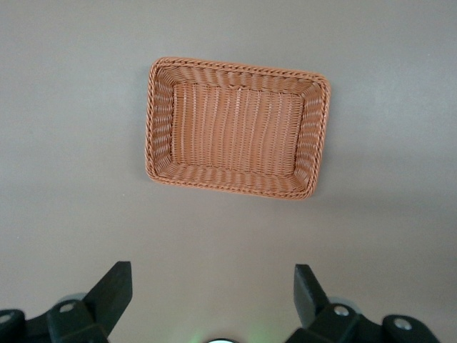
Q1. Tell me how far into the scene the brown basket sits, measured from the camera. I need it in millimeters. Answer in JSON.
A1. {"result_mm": 589}

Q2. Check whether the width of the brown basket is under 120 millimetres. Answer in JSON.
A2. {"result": false}

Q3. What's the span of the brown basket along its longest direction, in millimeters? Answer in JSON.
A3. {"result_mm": 342}

